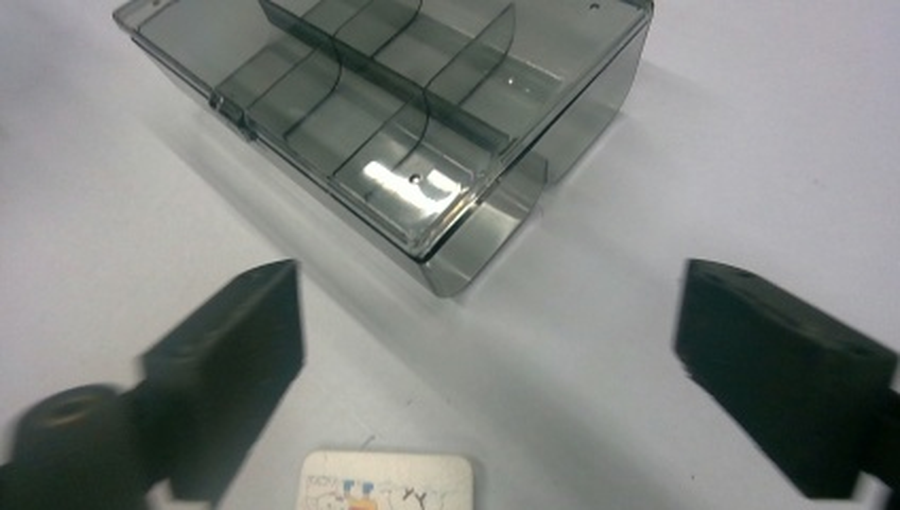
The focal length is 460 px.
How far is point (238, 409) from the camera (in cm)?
7.1
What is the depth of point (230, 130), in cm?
23.3
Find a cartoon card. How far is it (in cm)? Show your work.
Pixel: (351, 481)
Edge pixels: (300, 480), (472, 480)
Size in the image = 472 − 300 = 172 px
True size ≈ 5.8 cm
Depth = focal length × true size ÷ size in the image = 460 × 5.8 ÷ 172 = 15.5 cm
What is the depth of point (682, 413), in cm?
14.9
